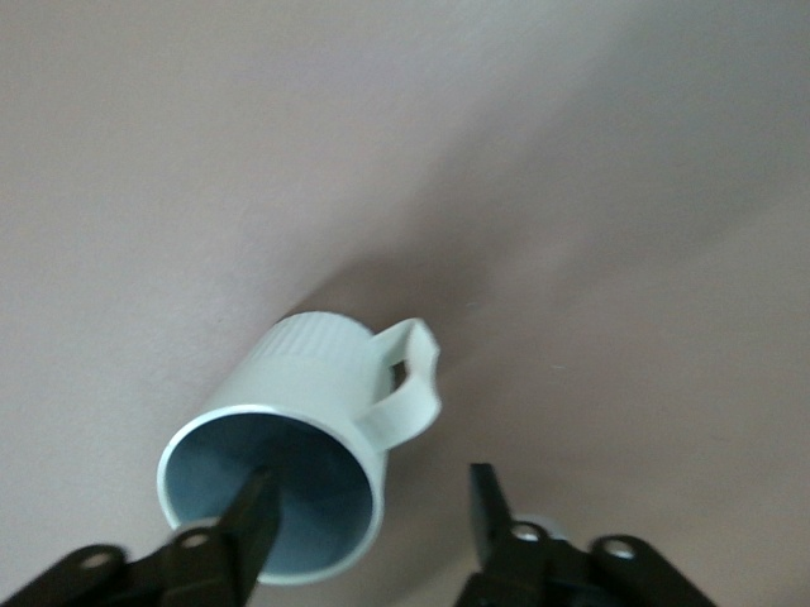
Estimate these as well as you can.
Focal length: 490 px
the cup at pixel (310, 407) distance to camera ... 6 in
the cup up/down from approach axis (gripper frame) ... up by 1 in
